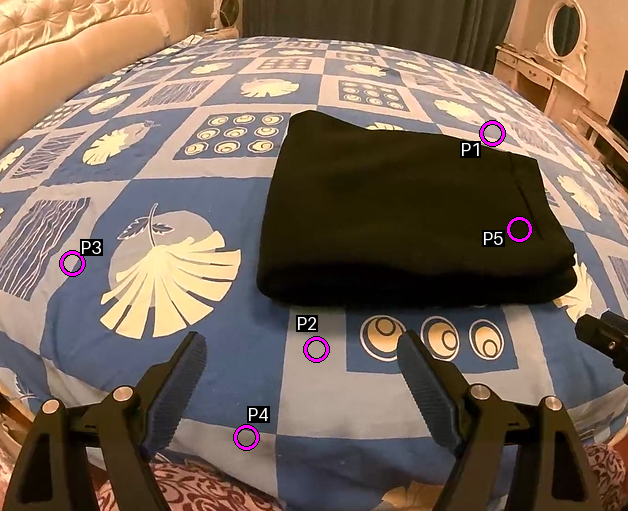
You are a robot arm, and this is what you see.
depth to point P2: 0.183 meters.
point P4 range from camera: 0.144 meters.
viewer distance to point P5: 0.211 meters.
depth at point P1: 0.491 meters.
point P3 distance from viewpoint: 0.211 meters.
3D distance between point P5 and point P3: 0.432 meters.
